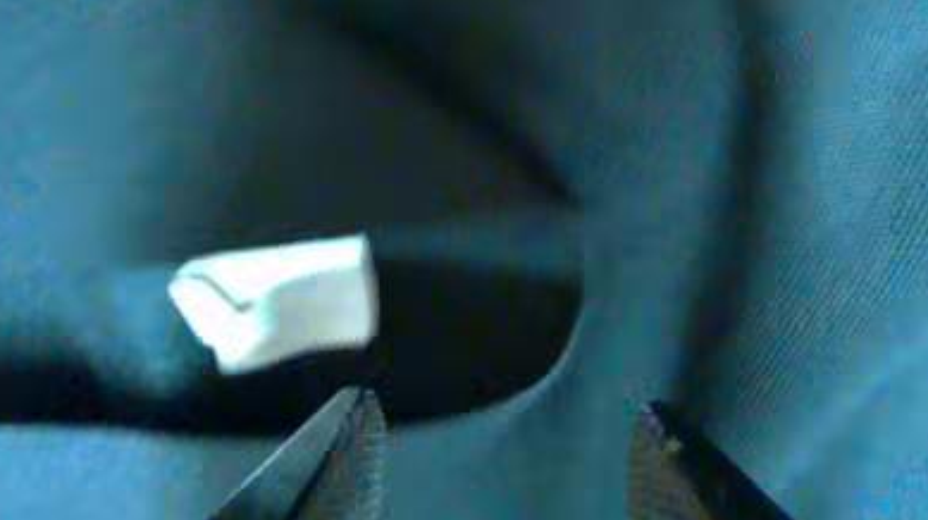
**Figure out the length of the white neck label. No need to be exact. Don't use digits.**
three centimetres

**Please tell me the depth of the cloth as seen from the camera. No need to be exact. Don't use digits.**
eleven centimetres

